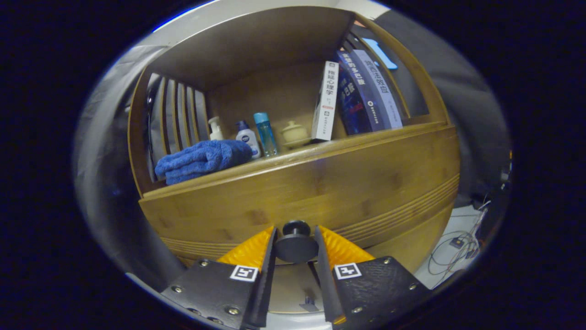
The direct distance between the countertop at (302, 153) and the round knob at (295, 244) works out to 4 in.
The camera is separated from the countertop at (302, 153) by 6 in.
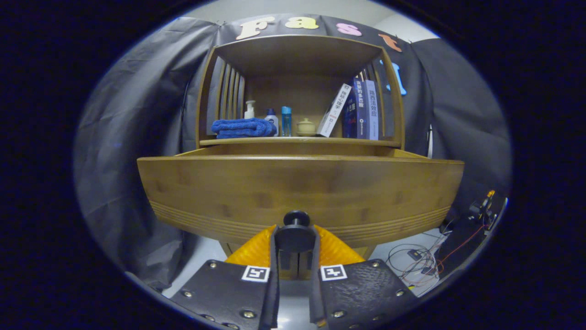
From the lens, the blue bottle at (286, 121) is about 22 in away.
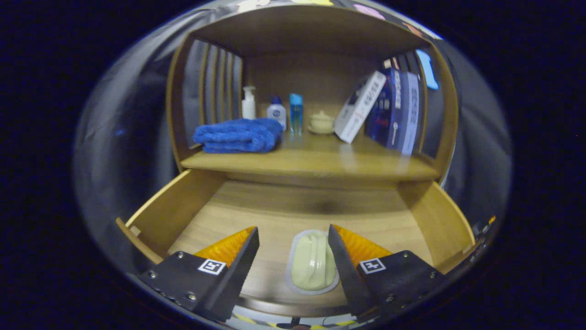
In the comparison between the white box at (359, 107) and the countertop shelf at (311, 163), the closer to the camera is the countertop shelf.
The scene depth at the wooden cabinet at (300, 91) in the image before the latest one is 24 in.
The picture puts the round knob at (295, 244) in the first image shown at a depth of 4 in.
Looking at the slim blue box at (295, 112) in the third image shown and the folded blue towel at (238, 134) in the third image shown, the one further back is the slim blue box.
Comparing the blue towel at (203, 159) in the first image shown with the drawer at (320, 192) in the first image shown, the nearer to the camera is the drawer.
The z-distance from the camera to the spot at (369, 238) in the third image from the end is 6 in.
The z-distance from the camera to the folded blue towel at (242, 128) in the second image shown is 15 in.
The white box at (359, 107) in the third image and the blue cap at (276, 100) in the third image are 10 in apart.
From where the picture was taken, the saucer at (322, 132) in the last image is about 17 in away.
